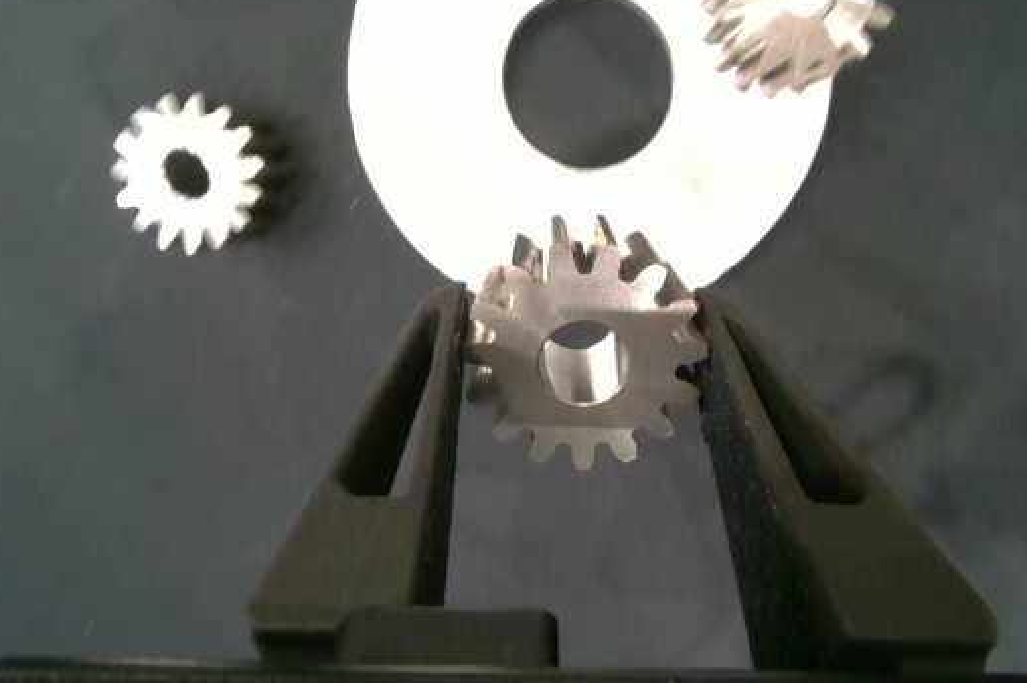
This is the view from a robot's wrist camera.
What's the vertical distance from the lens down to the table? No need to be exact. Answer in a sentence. It's 0.20 metres up.
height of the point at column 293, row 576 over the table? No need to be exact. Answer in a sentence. Its height is 0.14 metres.
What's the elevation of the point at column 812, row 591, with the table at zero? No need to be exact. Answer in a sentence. Its height is 0.14 metres.
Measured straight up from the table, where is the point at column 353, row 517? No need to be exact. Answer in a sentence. Its height is 0.14 metres.
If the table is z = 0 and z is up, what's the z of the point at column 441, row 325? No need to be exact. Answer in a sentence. It's 0.10 metres up.
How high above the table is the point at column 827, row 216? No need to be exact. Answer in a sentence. Its height is 0.00 metres.
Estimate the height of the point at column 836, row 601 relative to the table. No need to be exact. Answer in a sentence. It's 0.14 metres up.
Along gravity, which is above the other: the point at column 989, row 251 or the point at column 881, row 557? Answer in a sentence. The point at column 881, row 557 is higher.
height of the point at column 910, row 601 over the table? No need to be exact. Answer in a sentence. It's 0.14 metres up.
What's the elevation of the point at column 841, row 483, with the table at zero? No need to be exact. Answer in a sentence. It's 0.13 metres up.
